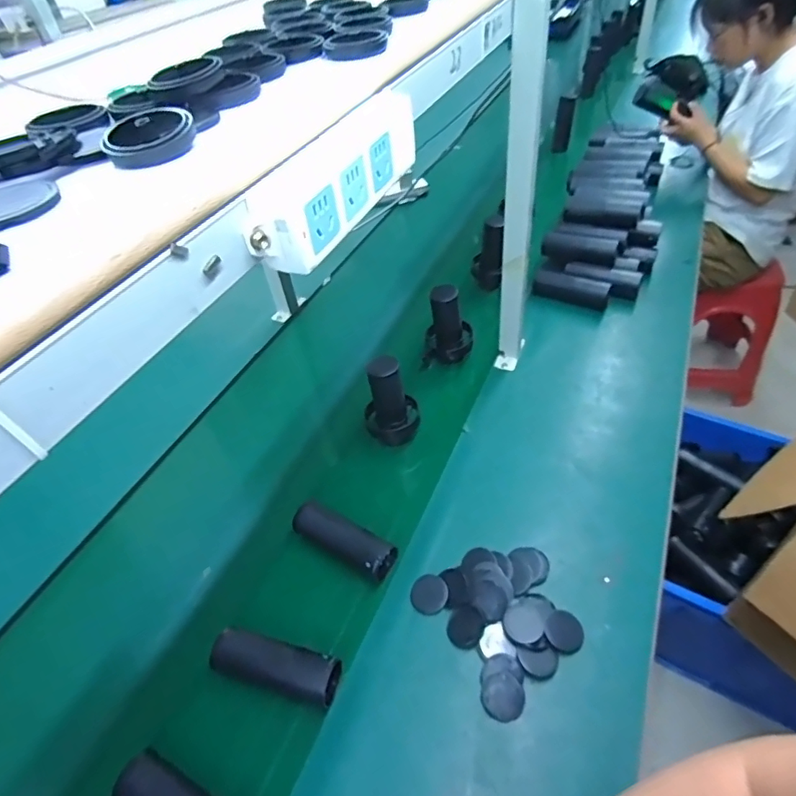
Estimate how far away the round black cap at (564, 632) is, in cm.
65.4
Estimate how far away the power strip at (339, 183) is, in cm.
34.2
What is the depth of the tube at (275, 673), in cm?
63.9
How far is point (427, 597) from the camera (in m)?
0.70
